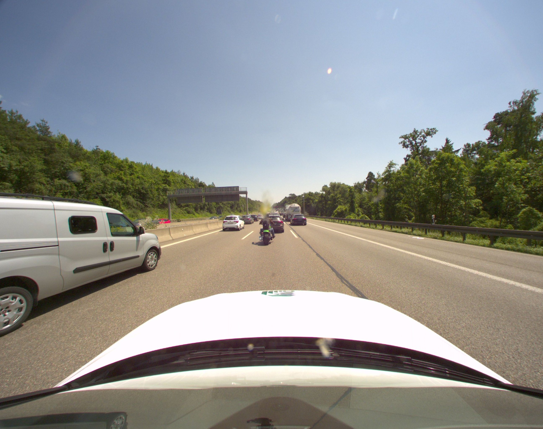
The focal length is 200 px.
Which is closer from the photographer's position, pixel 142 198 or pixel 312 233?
pixel 312 233

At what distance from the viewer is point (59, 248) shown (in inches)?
132

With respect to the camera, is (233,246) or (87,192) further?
(87,192)

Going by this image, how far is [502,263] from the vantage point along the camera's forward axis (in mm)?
5796

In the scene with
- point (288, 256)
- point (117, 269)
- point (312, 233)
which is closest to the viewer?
point (117, 269)

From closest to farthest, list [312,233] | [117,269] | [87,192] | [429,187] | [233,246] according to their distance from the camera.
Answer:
[117,269] < [233,246] < [312,233] < [429,187] < [87,192]

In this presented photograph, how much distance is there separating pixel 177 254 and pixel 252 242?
4.02 metres

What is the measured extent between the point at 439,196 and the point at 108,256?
106ft

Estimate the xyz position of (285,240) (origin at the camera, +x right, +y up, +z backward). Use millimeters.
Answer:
(590, -1588, -12079)

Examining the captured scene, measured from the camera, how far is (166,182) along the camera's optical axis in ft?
230

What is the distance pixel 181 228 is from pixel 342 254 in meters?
11.5

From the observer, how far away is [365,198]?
7185cm

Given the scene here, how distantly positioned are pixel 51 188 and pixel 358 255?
161ft

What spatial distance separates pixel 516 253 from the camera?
23.5ft

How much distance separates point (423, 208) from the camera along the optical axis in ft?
106

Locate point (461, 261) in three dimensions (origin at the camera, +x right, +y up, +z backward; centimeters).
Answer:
(562, -144, -613)

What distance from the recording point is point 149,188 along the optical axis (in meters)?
54.8

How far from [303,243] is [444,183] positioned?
87.6 feet

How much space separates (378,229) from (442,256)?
40.6 feet

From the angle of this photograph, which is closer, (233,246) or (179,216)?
(233,246)

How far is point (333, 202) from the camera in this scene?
6839cm

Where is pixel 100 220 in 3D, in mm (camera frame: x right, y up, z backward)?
(-3632, -155, -4218)

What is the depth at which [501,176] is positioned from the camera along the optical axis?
62.1 feet
